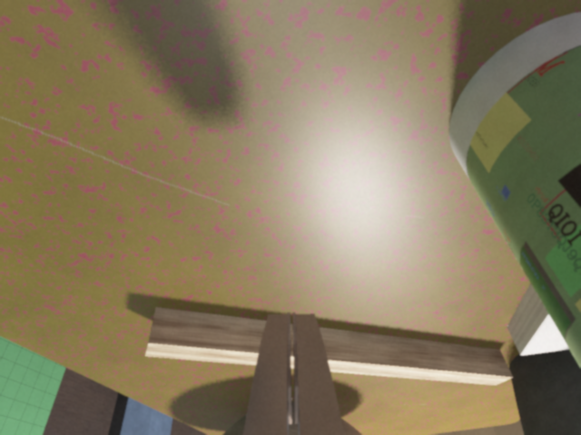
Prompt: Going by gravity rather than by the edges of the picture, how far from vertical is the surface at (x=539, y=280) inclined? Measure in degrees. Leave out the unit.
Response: 0

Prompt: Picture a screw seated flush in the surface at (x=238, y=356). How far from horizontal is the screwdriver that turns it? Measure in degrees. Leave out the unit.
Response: 89

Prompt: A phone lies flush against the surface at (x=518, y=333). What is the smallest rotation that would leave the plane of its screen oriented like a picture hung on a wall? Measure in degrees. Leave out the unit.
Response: 0

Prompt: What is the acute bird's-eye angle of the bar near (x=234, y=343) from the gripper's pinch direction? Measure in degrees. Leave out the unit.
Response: 22

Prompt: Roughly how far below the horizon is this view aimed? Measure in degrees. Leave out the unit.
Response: 42

